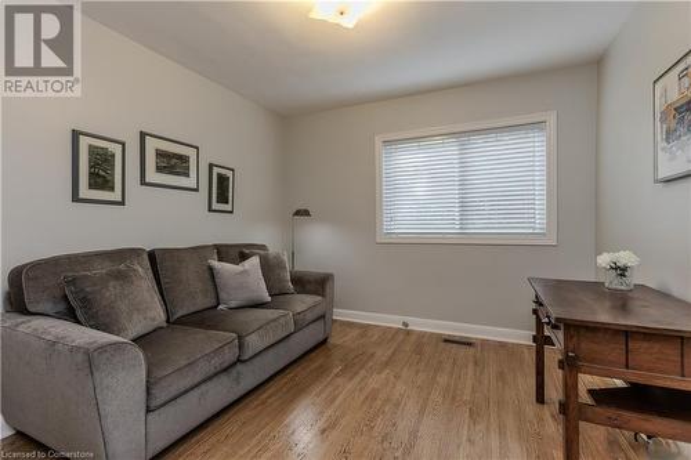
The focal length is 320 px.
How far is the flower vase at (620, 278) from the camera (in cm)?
168.8
